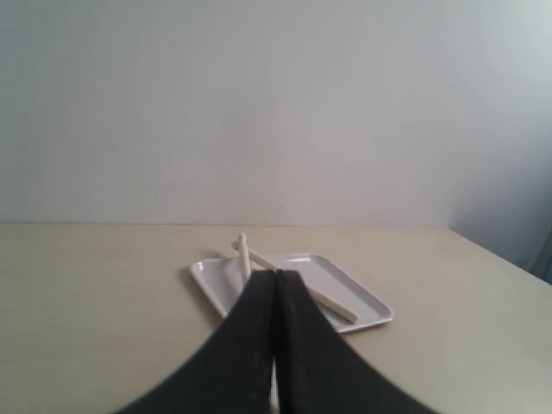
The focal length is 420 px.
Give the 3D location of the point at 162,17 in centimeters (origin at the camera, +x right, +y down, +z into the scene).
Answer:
(-15.6, -23.8, 59.9)

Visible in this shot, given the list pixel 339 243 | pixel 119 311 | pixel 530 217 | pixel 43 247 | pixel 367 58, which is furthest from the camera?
pixel 530 217

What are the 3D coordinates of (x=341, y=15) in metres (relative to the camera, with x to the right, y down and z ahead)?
(0.114, -0.291, 0.722)

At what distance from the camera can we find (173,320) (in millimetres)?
497

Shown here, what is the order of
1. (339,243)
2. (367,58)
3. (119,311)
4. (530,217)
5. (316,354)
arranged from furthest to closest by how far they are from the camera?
(530,217), (339,243), (367,58), (119,311), (316,354)

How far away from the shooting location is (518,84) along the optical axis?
3.227 feet

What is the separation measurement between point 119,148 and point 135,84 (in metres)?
0.100

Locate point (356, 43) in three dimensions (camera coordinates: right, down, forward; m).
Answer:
(0.146, -0.256, 0.757)

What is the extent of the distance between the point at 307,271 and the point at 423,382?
243 mm

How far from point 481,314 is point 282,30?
56.3cm

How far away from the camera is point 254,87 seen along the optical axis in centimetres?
70.5

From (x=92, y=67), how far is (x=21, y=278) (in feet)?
0.940

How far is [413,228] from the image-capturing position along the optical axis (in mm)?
1041

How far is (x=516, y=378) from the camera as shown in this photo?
0.550 meters

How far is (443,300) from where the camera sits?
0.712 metres

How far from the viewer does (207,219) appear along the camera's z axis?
76.8 cm

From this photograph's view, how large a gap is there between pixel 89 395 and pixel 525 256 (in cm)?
135.7

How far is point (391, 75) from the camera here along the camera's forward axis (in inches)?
32.25

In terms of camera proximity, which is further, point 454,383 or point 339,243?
point 339,243

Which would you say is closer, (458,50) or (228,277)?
(228,277)

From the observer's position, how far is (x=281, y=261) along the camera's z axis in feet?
2.295

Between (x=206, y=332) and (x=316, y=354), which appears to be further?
(x=206, y=332)

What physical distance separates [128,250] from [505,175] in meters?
0.957
